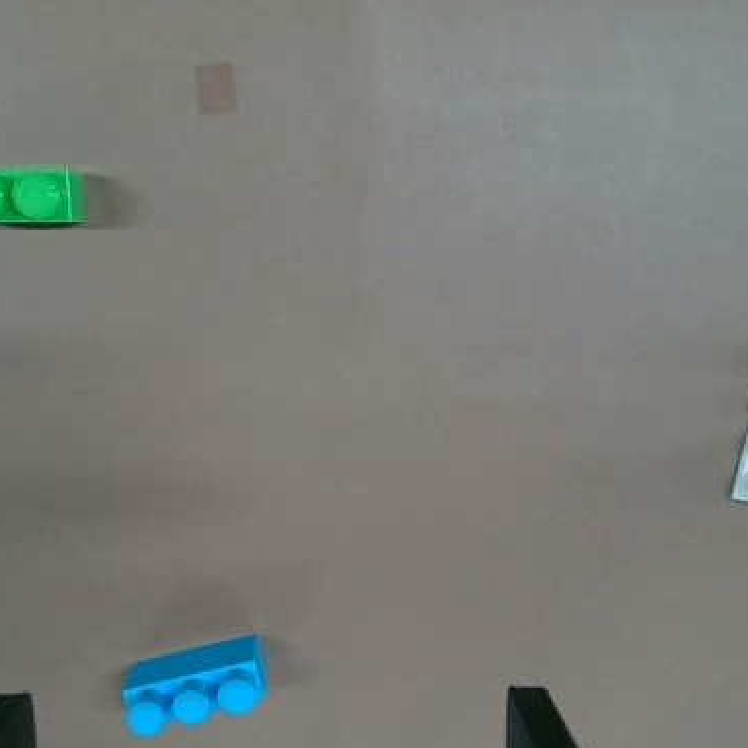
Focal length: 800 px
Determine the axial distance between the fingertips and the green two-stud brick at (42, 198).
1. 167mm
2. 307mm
2
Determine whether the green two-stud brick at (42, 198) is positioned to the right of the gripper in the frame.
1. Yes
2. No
2
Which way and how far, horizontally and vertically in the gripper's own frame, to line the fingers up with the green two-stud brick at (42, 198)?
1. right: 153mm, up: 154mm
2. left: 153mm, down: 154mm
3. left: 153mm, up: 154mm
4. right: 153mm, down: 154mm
3
